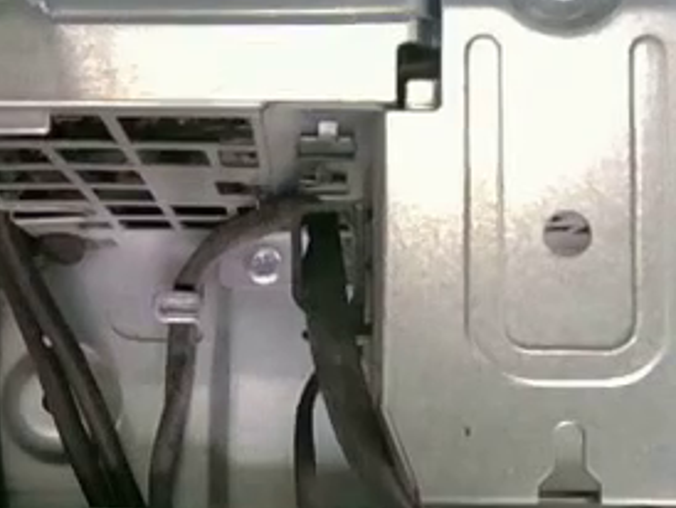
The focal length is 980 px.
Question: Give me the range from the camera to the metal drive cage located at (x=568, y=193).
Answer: Depth: 0.133 metres.

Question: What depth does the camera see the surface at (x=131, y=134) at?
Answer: Close to 0.149 metres.

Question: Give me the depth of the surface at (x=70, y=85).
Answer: 0.136 metres, roughly.

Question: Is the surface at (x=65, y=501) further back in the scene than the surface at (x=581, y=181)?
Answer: yes

